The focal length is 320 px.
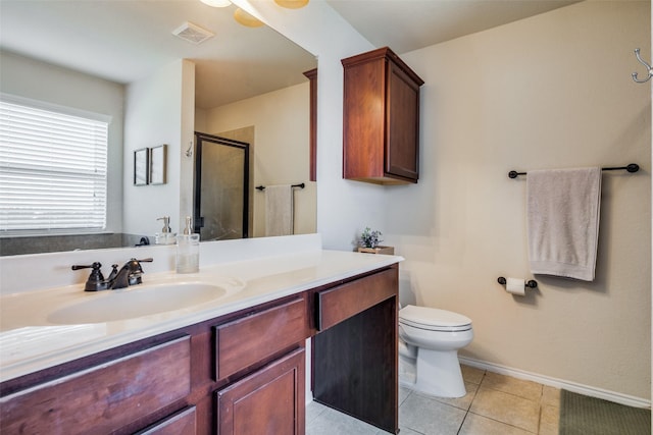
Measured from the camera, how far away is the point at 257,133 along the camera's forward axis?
1639 mm

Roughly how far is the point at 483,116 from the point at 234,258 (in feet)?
6.28

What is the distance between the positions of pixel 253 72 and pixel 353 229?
45.9 inches

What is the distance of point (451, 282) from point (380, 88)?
1.45 m

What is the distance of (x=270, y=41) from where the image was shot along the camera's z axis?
5.41 ft

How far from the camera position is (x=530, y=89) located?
2100 millimetres

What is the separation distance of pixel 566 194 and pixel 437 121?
97 cm

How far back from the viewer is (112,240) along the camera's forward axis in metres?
1.08

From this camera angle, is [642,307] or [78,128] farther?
[642,307]

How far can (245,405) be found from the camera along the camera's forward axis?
83cm

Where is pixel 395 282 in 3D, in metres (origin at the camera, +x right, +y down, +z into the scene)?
(0.34, 0.32, 1.58)

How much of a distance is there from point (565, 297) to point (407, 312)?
0.97 m

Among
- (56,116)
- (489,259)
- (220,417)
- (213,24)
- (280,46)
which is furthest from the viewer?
(489,259)

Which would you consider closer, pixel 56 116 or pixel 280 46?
pixel 56 116

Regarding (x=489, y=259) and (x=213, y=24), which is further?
(x=489, y=259)

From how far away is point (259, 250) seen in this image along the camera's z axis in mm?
1587

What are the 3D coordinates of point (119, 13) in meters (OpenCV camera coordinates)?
(-0.70, -0.69, 1.09)

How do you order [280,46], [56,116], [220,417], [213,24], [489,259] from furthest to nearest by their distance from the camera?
[489,259]
[280,46]
[213,24]
[56,116]
[220,417]

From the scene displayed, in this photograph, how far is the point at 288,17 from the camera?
174 cm

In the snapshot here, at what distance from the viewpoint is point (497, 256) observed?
2.20 m

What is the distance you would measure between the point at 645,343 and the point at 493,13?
212 cm

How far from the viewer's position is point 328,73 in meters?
2.03

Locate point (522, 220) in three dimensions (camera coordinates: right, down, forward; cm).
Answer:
(128, 2, 211)
